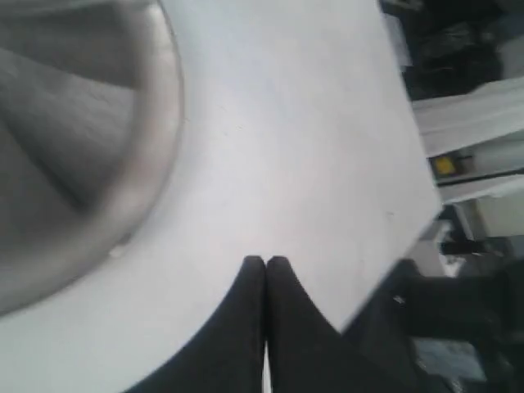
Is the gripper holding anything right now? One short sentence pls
No, the gripper doesn't appear to be holding anything.

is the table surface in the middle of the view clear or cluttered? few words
mostly clear

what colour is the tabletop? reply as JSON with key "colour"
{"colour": "white"}

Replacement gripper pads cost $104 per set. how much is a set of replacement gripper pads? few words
$104 per set

Exercise: find the lateral displacement from the fingertips to the spot at [123, 196].
left 8.0 cm

With 20 cm more along my pointing direction, would I still be short of the spot at [123, 196]?
no

